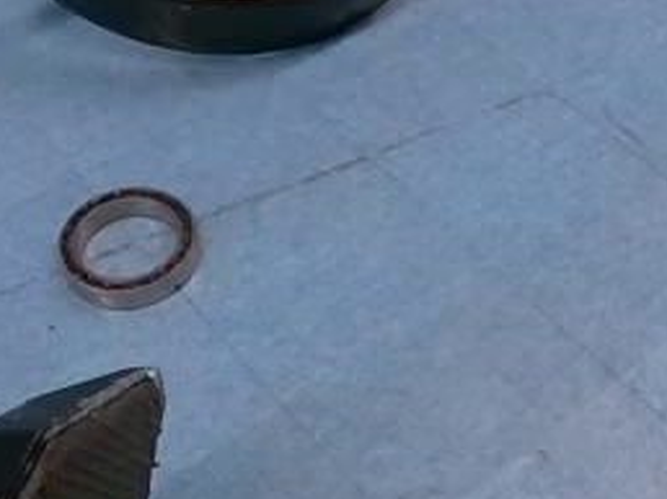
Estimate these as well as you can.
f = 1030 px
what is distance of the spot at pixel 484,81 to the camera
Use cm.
17.9
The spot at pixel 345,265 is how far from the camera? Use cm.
15.4
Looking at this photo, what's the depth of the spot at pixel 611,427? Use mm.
134
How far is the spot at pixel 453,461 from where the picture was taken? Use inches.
5.2
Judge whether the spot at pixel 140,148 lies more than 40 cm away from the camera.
Nope
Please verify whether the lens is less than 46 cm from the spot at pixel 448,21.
Yep
